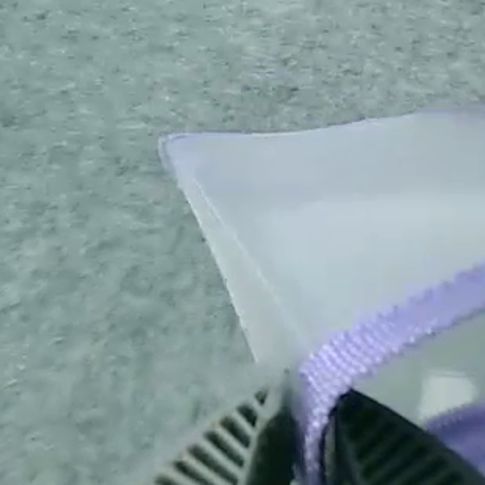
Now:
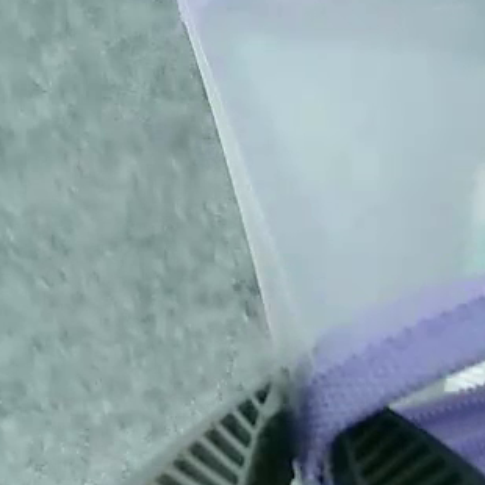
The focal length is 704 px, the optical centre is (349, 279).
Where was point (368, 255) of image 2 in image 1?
hidden
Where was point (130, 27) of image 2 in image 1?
[112, 231]
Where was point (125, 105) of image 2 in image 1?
[93, 296]
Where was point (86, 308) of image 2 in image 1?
out of view
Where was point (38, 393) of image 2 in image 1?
out of view
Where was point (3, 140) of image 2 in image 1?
out of view
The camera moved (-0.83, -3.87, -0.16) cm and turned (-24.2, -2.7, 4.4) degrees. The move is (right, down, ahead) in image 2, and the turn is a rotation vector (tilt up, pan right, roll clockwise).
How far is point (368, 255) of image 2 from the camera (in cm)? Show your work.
Match in image 1: hidden, so can't triangulate
Depth ≈ 25.1 cm
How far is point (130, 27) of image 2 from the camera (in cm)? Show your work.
Match in image 1: (112, 231)
Lens distortion: small
Corrected for the turn = (112, 231) rotated by (24.2, 2.7, -4.4) degrees = (107, -72)
Parallax in y = -72 - 27 = -99 px
Pixels from centre = -72 - 279 = -351 px
Depth = (focal length * move down - pixels from centre * move ahead) / parallax = (704 * (-3.87) - (-351) * (-0.16)) / (-99) = (-2724.48 - 56.16) / (-99) = -2780.64 / (-99) = 28.1 cm
